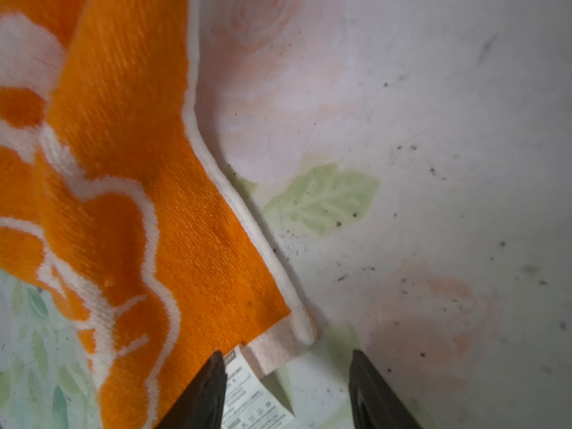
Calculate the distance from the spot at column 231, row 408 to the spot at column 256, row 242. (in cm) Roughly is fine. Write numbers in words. nine centimetres
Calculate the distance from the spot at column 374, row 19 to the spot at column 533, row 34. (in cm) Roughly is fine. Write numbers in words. five centimetres
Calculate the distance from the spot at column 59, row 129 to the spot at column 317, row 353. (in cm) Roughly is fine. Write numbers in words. thirteen centimetres
